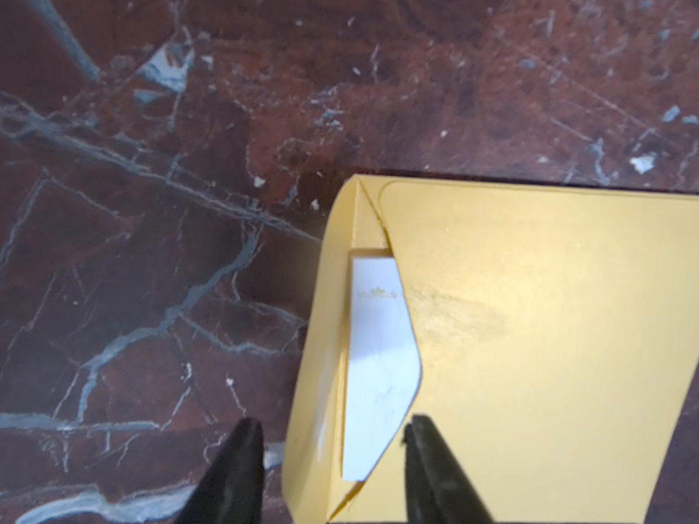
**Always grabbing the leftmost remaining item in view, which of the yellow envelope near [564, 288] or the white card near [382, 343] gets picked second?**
The yellow envelope

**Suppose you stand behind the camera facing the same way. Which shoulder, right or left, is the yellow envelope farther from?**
Left

